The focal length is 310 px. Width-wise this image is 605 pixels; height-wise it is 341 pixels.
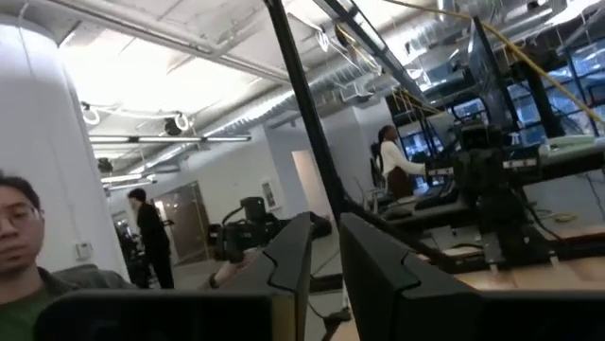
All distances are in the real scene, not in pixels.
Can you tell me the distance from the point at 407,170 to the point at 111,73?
138.95 inches

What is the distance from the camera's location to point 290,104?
17.079 ft

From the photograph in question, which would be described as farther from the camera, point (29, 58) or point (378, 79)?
point (378, 79)

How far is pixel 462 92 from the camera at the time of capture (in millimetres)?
4901

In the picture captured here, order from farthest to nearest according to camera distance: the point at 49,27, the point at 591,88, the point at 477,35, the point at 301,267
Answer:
the point at 591,88 > the point at 49,27 > the point at 477,35 > the point at 301,267

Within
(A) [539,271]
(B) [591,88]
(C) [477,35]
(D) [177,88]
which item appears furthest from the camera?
(B) [591,88]

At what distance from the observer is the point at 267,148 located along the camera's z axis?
214.52 inches

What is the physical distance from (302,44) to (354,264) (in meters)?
4.33

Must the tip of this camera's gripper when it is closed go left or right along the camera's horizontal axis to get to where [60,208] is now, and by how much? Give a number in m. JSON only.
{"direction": "left", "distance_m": 1.814}

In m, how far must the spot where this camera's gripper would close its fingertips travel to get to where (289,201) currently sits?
5.30

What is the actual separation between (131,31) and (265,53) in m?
1.66

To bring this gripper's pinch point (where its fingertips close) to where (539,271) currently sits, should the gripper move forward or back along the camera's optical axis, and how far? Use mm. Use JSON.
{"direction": "forward", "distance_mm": 485}

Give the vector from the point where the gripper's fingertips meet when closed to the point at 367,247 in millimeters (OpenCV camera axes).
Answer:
(7, 1, -27)

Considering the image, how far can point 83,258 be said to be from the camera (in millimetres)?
2318

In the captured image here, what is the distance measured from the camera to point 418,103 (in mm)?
5014

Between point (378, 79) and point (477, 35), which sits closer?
point (477, 35)

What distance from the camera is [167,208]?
17.505ft

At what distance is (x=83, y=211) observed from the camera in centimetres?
244.0

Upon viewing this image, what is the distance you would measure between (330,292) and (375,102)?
476.2 cm

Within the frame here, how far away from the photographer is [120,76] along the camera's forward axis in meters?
3.55

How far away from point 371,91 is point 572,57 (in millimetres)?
3073

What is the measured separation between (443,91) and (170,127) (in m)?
4.51

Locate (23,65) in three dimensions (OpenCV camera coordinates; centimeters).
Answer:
(-212.0, -81.7, 231.9)

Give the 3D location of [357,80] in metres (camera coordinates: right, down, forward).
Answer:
(0.950, -1.531, 5.103)

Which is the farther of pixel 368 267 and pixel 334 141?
pixel 334 141

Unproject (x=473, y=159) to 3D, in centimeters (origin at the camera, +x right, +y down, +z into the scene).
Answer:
(30.6, -2.4, 54.1)

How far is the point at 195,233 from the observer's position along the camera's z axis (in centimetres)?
530.6
